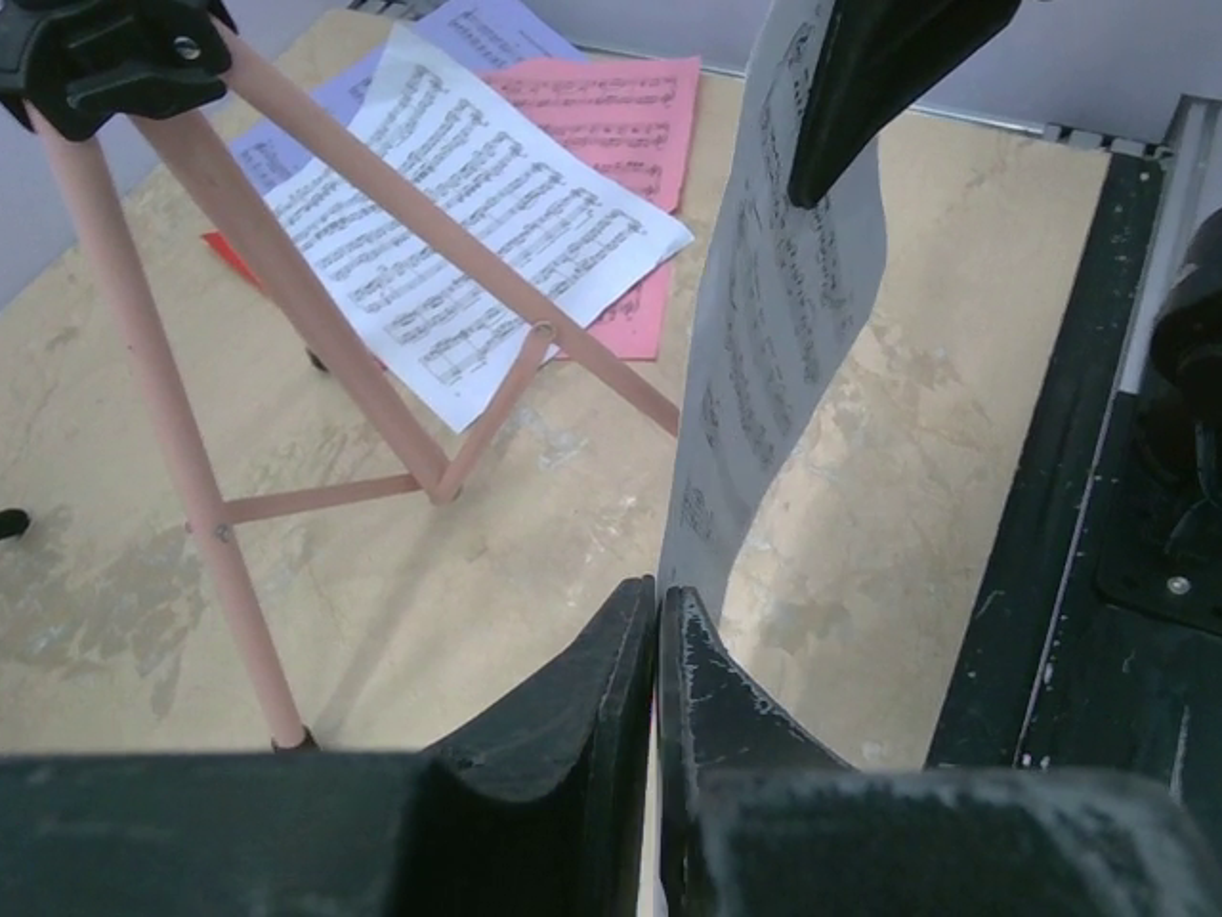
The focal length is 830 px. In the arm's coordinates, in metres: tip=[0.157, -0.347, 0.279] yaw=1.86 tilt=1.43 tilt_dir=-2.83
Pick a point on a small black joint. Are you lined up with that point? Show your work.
Small black joint: pixel (86, 58)
Where the gripper would land, going straight down: (660, 598)
Offset right in the picture ≈ -0.145 m
Offset up in the picture ≈ 0.139 m
Picture right, in the arm's axes = (cos(yaw), sin(yaw)) = (cos(1.86), sin(1.86)) = (-0.285, 0.958)
Picture up, in the arm's axes = (-sin(yaw), cos(yaw)) = (-0.958, -0.285)
Move = offset right × picture right + offset up × picture up = -0.145 × (-0.285, 0.958) + 0.139 × (-0.958, -0.285) = (-0.092, -0.179) m
Target = tip + move = (0.157, -0.347) + (-0.092, -0.179) = (0.065, -0.526) m
Distance to move = √((-0.092)² + (-0.179)²) = 0.201 m
Lined up (within 0.02 m)? 0.201 ≥ 0.02, so no
